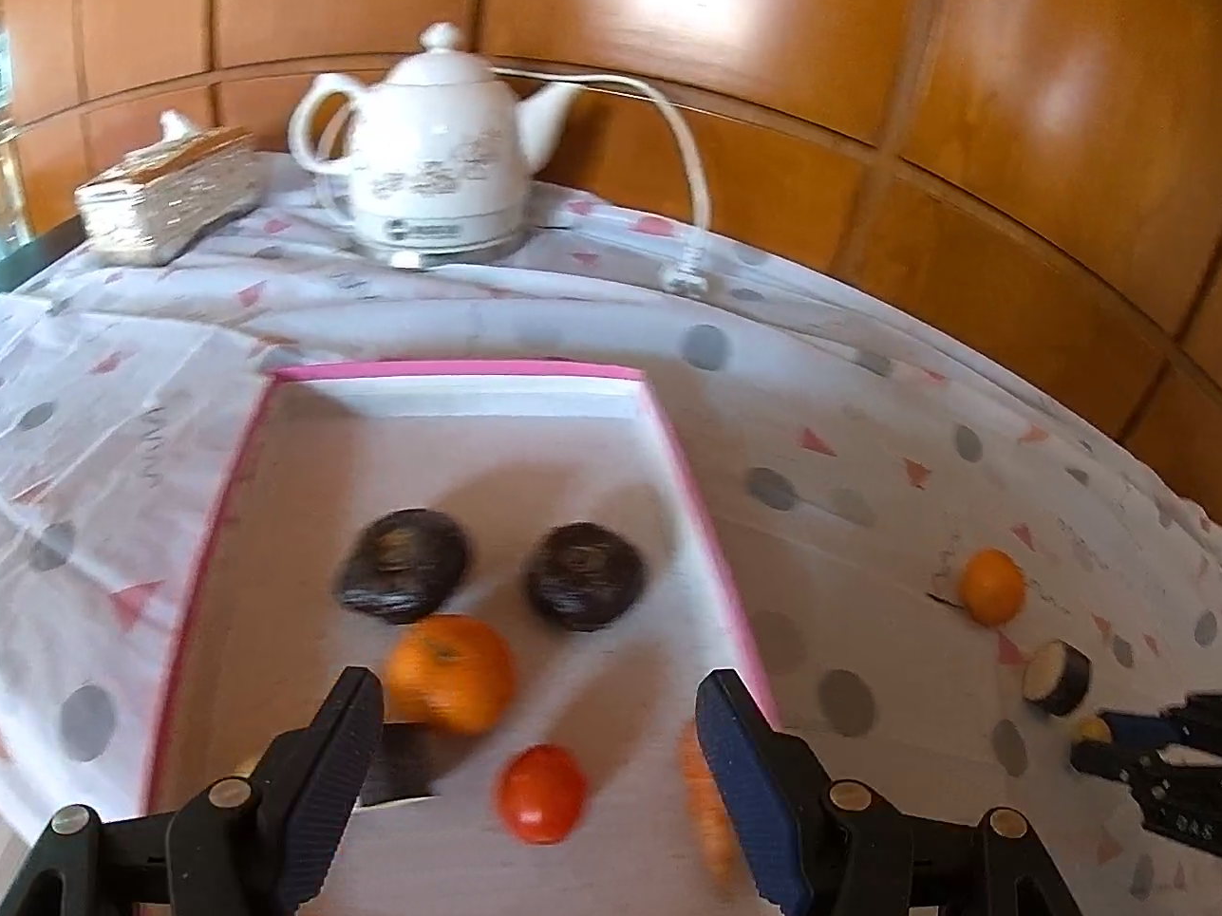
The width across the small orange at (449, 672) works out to 38 mm.
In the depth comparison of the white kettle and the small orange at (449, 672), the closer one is the small orange.
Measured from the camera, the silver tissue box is 376 mm away.
